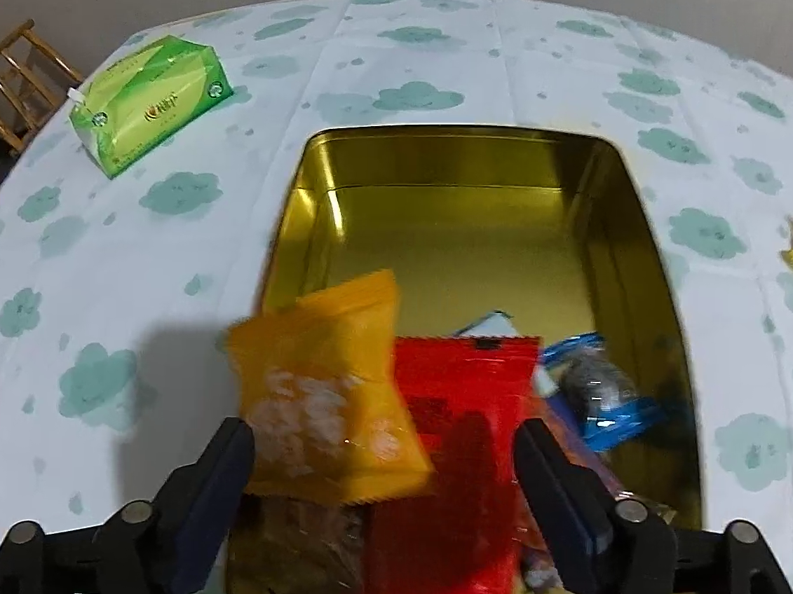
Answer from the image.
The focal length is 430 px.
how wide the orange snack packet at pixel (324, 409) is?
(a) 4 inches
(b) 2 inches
b
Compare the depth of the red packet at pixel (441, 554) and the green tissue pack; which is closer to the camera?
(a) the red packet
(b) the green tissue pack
a
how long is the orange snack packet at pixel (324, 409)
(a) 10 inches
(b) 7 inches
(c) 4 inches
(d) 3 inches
d
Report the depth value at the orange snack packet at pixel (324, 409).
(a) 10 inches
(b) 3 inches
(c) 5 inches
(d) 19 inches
c
